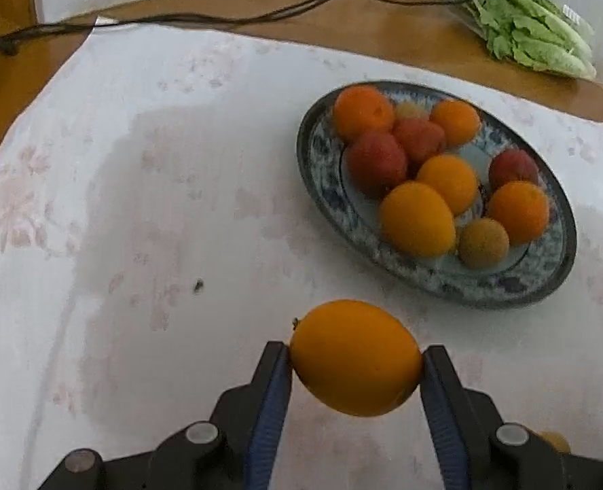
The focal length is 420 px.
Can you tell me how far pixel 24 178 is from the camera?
0.191 m

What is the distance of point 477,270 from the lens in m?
0.199

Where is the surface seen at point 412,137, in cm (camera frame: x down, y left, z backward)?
(-5.9, -6.0, -21.7)

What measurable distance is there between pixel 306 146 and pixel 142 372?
13.7 cm

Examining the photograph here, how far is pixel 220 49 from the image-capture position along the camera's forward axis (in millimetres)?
299

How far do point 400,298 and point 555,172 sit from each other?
19.5 centimetres

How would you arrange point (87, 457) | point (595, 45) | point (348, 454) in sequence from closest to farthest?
point (87, 457) → point (348, 454) → point (595, 45)

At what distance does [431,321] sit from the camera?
18.5 cm

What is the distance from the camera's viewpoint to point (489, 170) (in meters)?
0.234

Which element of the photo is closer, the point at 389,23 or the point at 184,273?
the point at 184,273

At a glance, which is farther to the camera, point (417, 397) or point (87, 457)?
point (417, 397)

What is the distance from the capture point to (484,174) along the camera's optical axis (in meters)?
0.250

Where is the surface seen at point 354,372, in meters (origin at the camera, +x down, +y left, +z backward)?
(0.033, -0.013, -0.104)

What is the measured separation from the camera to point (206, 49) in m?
0.296

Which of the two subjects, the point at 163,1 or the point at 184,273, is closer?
the point at 184,273

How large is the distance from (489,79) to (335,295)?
0.310 metres

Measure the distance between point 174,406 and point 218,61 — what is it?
24.2 cm

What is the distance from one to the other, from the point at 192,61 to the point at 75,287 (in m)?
0.193

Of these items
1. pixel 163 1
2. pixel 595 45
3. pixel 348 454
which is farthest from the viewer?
pixel 595 45

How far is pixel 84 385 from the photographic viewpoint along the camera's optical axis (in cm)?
14.1

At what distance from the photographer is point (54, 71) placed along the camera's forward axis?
0.264m

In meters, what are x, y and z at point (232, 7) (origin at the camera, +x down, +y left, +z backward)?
(-0.231, 0.074, -0.360)

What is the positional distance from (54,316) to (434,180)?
18.9 centimetres
